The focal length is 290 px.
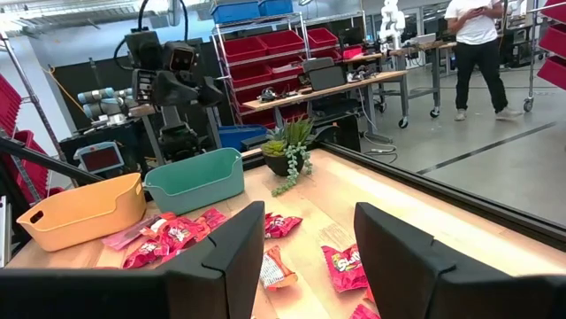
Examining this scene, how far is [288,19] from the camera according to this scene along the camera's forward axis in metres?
3.422

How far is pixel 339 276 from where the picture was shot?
0.320 m

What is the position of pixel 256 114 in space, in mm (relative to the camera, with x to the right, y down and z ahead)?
(-340, -558, 3434)

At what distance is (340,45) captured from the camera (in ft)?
11.119

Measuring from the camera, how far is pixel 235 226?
8.1 cm

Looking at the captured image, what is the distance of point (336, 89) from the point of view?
295.8 cm

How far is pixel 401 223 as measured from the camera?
85 millimetres

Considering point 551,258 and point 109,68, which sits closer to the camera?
point 551,258

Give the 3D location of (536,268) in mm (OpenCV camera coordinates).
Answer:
(257, 109, 289)

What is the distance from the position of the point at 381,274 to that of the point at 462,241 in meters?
0.331

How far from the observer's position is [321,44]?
340.0cm

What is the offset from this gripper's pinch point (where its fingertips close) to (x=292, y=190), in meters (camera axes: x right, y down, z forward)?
(0.006, 0.041, 0.488)

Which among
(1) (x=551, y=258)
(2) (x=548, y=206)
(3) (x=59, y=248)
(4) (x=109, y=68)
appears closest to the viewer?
(1) (x=551, y=258)

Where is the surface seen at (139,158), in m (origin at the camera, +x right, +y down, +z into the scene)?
(-1.410, -0.031, 2.766)

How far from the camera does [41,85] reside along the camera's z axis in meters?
3.858

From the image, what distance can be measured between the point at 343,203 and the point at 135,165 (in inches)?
107.42

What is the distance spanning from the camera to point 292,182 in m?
0.621

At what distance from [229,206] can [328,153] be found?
1.065 ft

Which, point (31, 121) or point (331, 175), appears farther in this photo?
point (31, 121)

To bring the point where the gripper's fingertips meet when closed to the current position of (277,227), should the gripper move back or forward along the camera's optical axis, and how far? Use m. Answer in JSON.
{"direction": "forward", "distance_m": 0.330}

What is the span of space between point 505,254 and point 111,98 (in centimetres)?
314.3

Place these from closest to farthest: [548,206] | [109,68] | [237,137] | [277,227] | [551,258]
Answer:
[551,258]
[277,227]
[548,206]
[237,137]
[109,68]

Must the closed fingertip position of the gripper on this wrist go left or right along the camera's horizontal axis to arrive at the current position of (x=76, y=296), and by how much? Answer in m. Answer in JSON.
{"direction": "left", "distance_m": 0.036}

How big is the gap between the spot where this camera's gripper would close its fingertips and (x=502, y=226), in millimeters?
370

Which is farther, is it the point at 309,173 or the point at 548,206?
the point at 548,206

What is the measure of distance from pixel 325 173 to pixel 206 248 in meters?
0.593

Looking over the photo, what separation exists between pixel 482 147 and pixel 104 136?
11.585 feet
